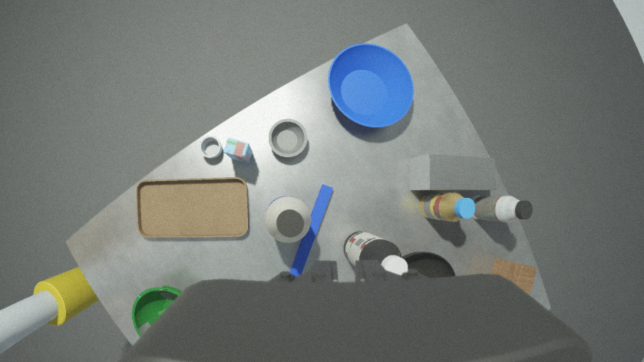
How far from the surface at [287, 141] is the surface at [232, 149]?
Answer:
4 in
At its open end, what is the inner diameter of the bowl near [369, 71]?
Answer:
5 in
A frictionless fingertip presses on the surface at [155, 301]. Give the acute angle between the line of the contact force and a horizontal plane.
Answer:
49°
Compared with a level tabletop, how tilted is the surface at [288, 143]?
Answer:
0°
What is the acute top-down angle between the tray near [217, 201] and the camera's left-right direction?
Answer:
2°
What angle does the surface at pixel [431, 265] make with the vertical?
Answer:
55°
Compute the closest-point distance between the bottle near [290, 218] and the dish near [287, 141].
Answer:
2 in
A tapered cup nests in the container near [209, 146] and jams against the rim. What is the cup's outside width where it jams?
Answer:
1 in
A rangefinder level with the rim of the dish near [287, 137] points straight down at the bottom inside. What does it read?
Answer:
1 in
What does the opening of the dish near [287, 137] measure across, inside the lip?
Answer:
2 in
